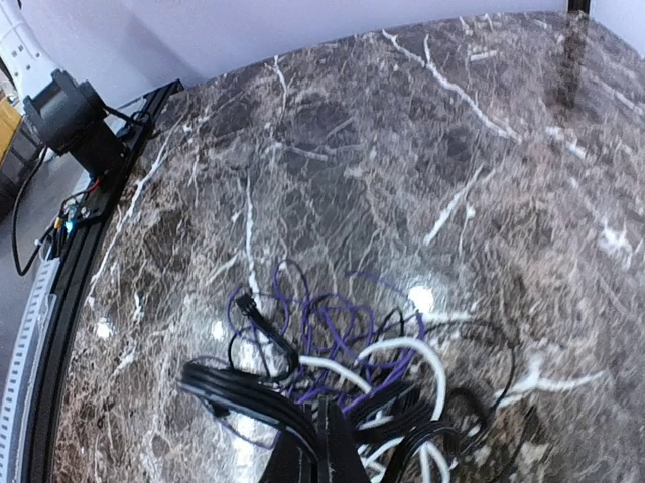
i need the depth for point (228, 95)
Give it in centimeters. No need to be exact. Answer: 43
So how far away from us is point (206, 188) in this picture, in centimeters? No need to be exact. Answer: 33
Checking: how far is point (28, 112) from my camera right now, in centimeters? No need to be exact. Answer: 28
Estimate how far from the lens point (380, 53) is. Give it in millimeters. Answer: 383
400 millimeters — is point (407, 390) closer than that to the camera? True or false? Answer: true
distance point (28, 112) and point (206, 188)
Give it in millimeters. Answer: 239
